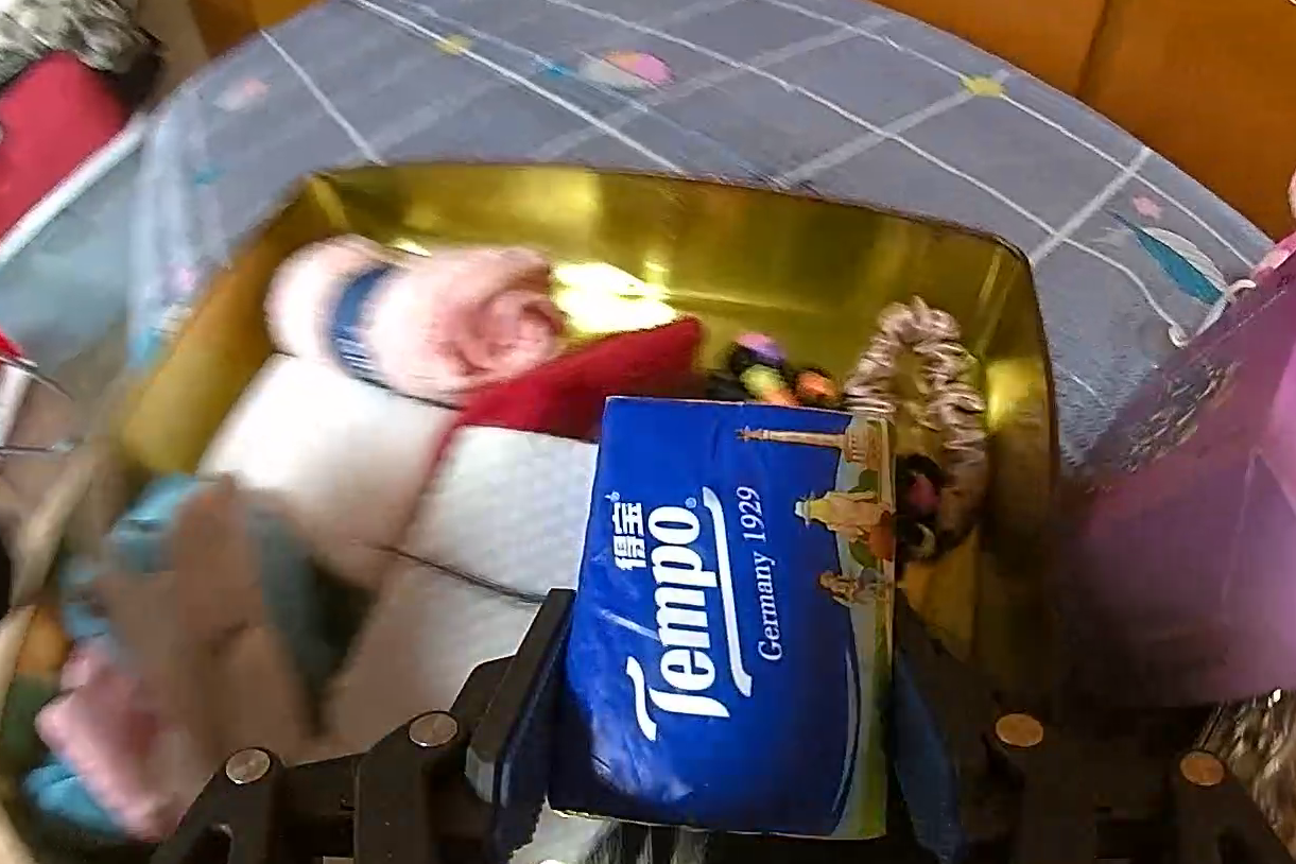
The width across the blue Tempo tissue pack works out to 52 millimeters.
